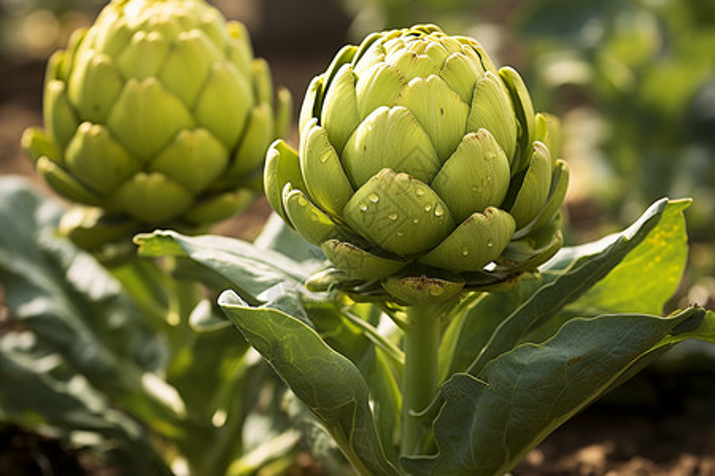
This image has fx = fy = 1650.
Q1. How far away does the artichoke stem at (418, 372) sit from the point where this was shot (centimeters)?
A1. 63.1 centimeters

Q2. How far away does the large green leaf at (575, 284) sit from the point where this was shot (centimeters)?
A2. 62.5 centimeters

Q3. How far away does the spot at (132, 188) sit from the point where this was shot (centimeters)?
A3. 70.6 centimeters

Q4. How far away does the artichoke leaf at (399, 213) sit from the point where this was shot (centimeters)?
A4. 56.4 centimeters

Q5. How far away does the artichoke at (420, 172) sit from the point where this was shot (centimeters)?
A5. 56.5 centimeters

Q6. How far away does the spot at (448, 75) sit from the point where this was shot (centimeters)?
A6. 56.8 centimeters

